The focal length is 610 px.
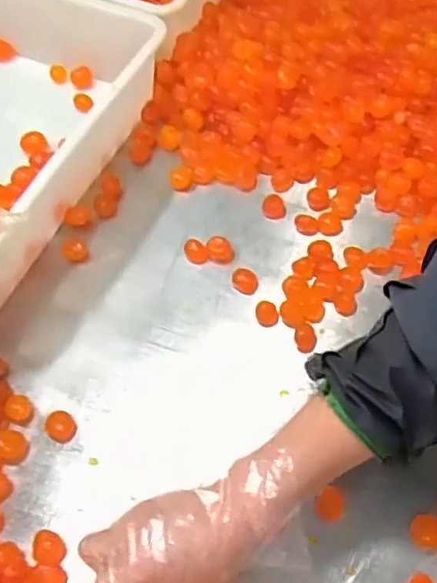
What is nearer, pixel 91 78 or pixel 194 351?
pixel 194 351

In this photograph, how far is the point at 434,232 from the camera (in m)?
0.641

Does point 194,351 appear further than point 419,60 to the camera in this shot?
No

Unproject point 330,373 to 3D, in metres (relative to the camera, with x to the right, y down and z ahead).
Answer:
(0.080, 0.058, 0.419)

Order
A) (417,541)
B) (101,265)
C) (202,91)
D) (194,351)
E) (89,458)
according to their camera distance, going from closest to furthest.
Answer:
(417,541) < (89,458) < (194,351) < (101,265) < (202,91)

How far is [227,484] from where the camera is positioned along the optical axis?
43.8cm

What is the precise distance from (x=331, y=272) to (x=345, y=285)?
0.81 inches

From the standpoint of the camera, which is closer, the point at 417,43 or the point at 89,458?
the point at 89,458

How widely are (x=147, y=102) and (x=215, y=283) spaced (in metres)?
0.267

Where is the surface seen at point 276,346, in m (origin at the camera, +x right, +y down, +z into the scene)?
(0.061, 0.056, 0.601)

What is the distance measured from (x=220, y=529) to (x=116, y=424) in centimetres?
18.3

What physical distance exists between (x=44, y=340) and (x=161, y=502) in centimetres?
24.5

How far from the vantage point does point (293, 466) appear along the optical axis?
0.427m

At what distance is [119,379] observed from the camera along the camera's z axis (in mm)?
594

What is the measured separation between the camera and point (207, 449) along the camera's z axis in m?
0.552

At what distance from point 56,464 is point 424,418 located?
33.4 centimetres

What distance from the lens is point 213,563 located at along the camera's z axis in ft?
1.397

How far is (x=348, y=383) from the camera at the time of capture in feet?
1.311

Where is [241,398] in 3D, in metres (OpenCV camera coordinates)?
(0.024, 0.104, 0.579)

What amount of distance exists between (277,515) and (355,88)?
515 millimetres

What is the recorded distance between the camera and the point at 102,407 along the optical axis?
1.897 ft

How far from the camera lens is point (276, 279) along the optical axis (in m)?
0.642

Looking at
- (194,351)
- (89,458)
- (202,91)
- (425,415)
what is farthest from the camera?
(202,91)
